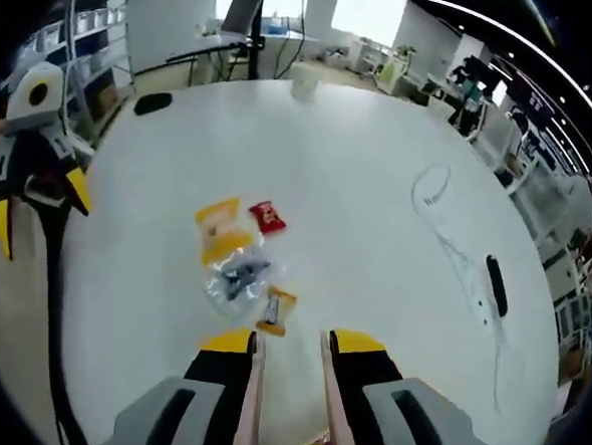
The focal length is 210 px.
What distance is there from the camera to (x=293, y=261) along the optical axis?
21.9 centimetres

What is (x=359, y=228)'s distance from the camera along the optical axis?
25.9 cm

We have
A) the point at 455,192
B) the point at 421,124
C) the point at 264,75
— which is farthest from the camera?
the point at 264,75

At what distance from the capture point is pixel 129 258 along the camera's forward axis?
0.184m

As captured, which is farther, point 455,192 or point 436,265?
point 455,192

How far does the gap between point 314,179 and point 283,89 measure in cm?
34.0

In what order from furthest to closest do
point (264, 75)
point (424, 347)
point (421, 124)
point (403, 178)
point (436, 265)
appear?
point (264, 75) → point (421, 124) → point (403, 178) → point (436, 265) → point (424, 347)

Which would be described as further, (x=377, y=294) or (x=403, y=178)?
(x=403, y=178)

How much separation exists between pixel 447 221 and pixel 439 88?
139.53 inches

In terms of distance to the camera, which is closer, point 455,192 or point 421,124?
point 455,192

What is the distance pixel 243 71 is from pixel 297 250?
3.161m

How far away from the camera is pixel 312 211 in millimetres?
261

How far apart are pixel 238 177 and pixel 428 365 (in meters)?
0.339

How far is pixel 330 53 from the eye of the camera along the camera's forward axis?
11.439 feet

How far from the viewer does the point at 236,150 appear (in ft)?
1.000

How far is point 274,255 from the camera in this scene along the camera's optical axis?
0.219m

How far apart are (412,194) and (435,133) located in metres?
0.421

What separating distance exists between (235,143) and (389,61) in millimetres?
3967

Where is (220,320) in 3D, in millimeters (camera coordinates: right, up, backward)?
(-70, -90, -173)

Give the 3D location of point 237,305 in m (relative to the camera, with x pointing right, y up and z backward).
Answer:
(-0.054, -0.077, -0.181)

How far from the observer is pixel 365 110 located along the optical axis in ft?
1.587

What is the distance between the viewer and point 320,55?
11.641ft

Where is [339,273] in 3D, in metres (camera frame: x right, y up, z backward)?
(0.047, -0.055, -0.220)
